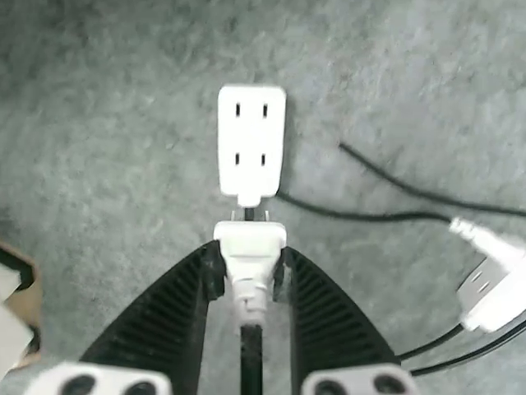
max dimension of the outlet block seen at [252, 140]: 6 centimeters.
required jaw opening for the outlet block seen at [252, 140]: 3 centimeters.
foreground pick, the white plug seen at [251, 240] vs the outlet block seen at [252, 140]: The white plug.
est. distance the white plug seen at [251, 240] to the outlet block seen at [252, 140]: 6 centimeters.
